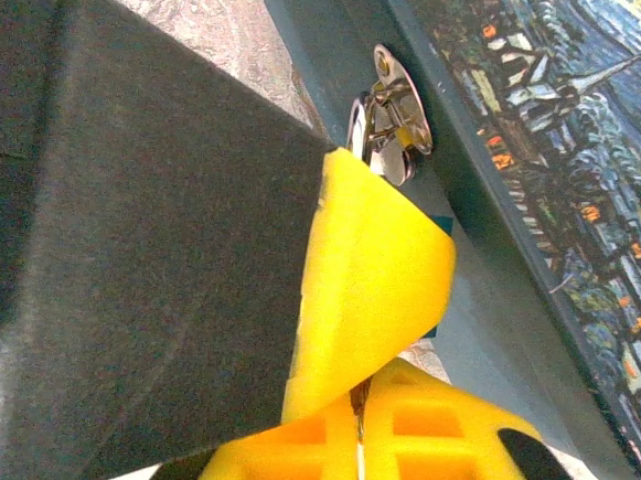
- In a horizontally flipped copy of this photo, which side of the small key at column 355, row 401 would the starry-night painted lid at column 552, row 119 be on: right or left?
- Left.
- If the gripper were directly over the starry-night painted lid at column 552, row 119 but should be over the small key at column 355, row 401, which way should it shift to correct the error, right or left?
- Left.
